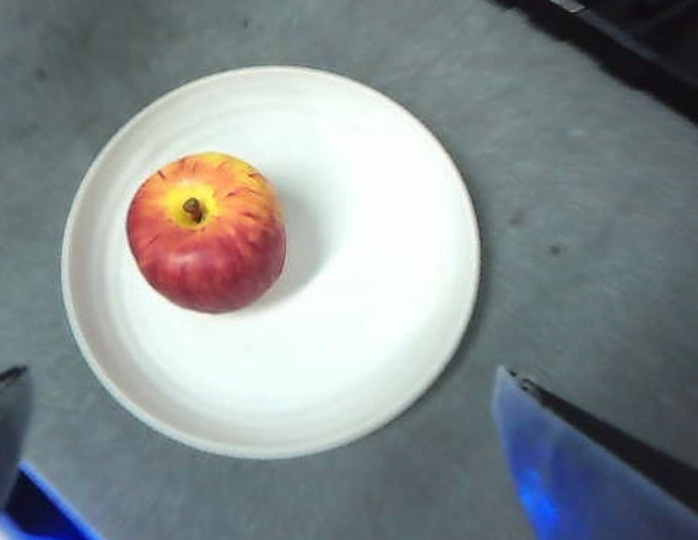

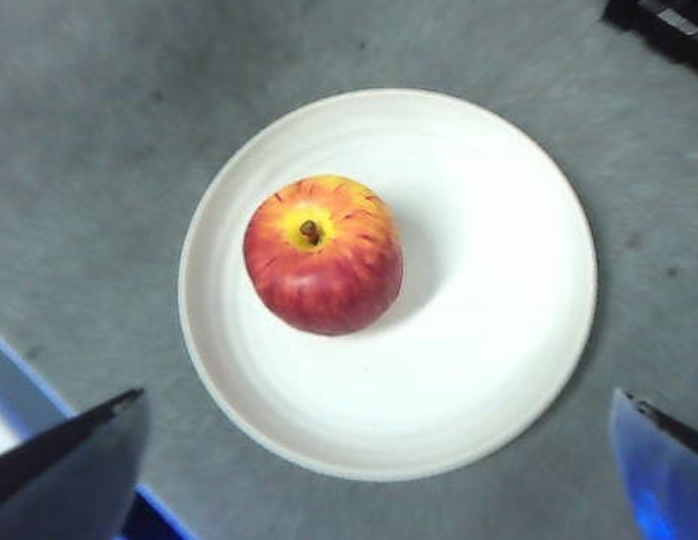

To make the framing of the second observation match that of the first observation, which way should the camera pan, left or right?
Right

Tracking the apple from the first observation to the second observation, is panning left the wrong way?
Yes

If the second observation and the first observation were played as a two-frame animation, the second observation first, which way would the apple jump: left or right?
Left

